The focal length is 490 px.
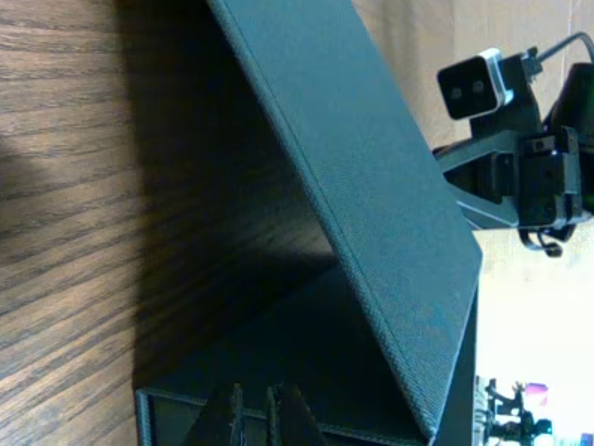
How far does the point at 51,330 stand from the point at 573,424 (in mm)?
2900

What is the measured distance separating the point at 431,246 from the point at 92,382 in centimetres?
11.6

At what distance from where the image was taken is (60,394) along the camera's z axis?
0.112m

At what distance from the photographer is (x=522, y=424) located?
235.3 centimetres

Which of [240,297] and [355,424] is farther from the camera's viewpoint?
[240,297]

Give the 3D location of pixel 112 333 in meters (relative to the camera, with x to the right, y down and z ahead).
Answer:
(-0.050, 0.030, 0.128)

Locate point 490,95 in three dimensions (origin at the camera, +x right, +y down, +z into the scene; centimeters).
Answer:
(13.6, -9.0, 35.7)

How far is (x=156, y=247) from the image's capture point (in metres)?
0.145

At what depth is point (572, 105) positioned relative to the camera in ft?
1.264

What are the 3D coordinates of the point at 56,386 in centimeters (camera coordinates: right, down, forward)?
(-5.8, 3.9, 11.0)

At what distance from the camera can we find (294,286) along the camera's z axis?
9.56 inches

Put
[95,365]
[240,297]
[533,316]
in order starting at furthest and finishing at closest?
[533,316] > [240,297] > [95,365]

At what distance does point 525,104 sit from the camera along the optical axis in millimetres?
361

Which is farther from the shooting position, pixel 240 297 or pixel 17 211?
pixel 240 297

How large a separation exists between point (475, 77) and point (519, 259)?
0.670 meters

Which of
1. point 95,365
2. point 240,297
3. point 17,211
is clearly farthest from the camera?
point 240,297

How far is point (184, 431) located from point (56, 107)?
9.2 cm

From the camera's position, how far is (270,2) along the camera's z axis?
0.460 feet

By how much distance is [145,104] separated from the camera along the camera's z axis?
14.0 cm

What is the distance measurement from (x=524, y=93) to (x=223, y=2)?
308mm

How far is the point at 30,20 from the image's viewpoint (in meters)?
0.104

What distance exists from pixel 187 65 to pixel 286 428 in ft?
0.410

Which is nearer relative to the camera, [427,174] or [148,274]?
[148,274]
